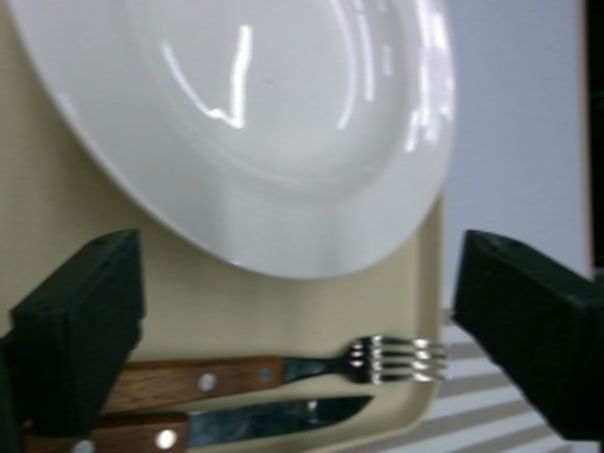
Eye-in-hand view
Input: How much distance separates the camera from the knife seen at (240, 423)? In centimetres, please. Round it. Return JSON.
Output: {"value_cm": 16}
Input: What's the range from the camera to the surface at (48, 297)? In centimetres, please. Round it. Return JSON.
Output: {"value_cm": 6}
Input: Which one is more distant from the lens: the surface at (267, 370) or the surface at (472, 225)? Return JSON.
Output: {"value": "surface at (472, 225)"}
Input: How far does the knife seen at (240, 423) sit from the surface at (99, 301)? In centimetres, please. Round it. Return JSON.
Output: {"value_cm": 12}
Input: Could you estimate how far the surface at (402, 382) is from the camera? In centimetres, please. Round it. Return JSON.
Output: {"value_cm": 23}
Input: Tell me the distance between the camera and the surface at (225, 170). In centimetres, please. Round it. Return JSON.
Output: {"value_cm": 15}
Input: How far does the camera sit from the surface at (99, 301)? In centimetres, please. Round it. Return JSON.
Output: {"value_cm": 7}
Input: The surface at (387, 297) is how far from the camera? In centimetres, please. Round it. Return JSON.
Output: {"value_cm": 23}
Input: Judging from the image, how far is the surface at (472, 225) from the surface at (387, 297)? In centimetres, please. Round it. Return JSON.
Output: {"value_cm": 11}
